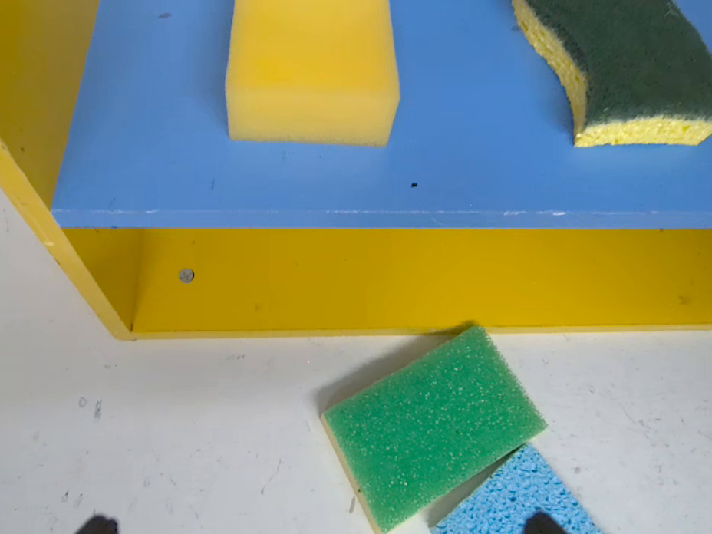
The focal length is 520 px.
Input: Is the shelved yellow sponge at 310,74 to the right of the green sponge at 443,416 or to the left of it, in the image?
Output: left
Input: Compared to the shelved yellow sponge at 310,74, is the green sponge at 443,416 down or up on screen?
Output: down
